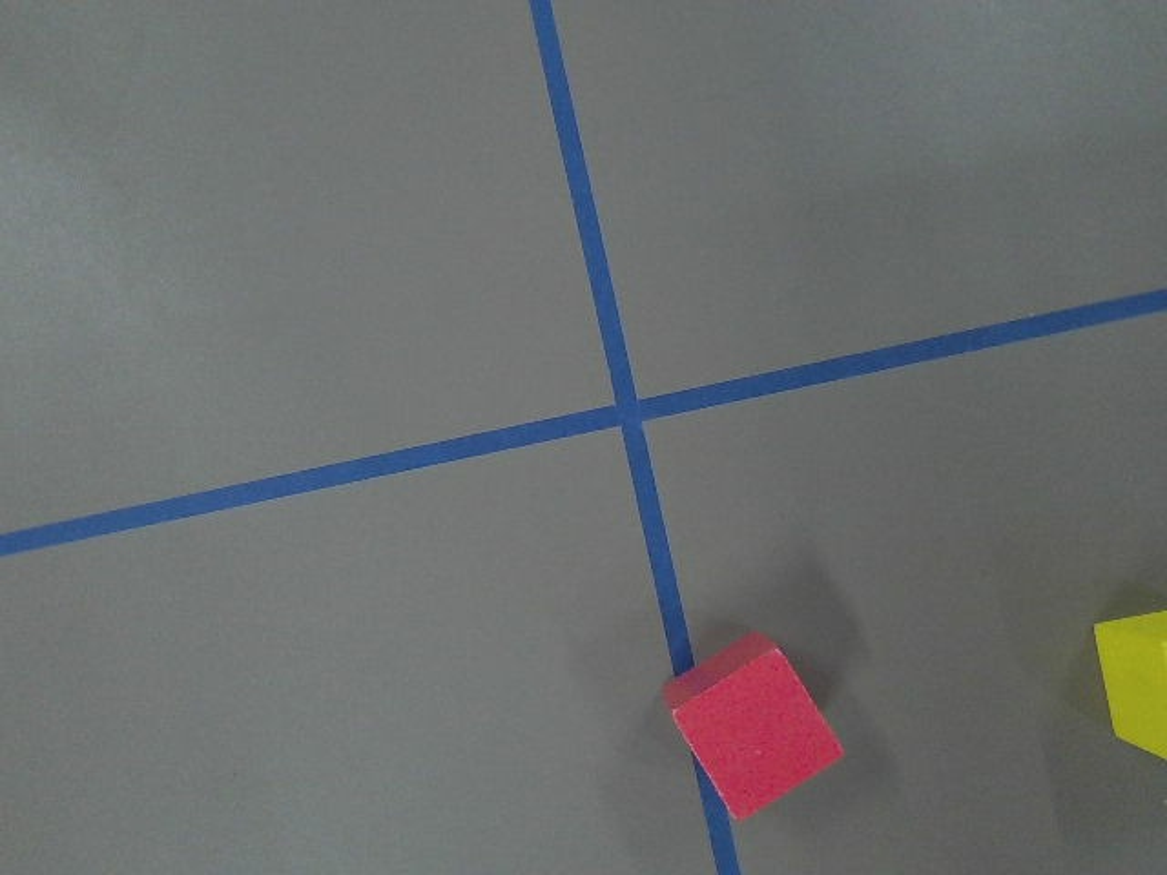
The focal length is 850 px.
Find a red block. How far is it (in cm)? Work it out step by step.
Location: (752, 724)
Endpoints: (697, 756), (804, 689)
Size in pixels = √((804 − 697)² + (756 − 689)²) = 126 px
True size ≈ 5.1 cm
Depth = focal length × true size / size in pixels = 850 × 5.1 / 126 = 34.4 cm
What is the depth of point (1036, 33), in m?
0.401
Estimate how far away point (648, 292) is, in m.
0.395
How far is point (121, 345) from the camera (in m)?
0.395
